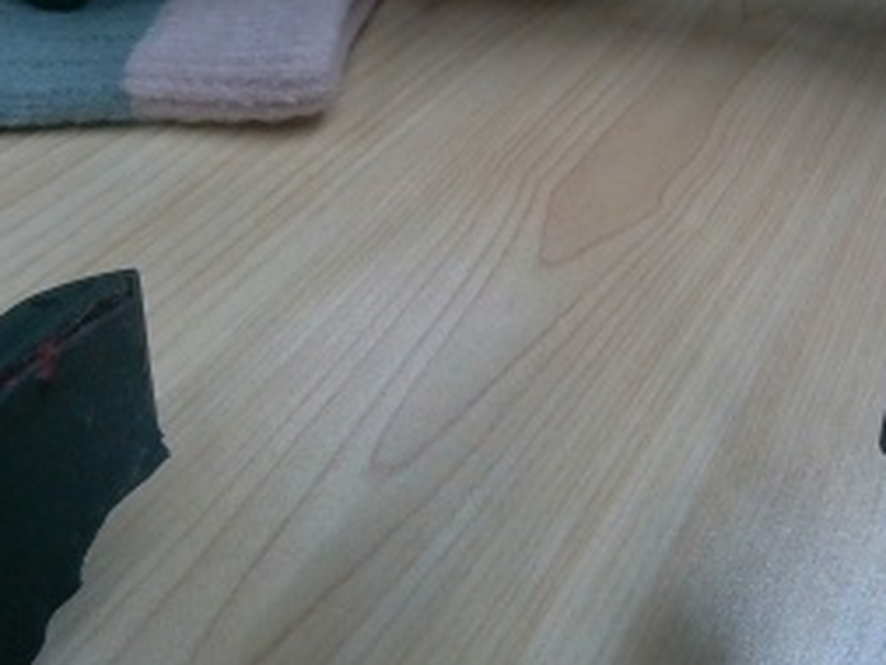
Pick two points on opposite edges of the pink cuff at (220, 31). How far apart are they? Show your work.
Physical size ≈ 5.6 cm
Opposite edges: (145, 31), (358, 31)
Size in pixels = 358 - 145 = 213 px
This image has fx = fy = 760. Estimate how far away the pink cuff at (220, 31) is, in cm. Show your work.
Distance from the camera = focal length · physical size / size in pixels = 760 · 5.6 / 213 = 20.0 cm
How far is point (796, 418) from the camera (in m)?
0.139
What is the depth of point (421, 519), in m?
0.124
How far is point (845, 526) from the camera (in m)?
0.125
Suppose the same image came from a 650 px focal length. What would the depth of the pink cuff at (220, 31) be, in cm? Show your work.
Distance from the camera = focal length · physical size / size in pixels = 650 · 5.6 / 213 = 17.1 cm
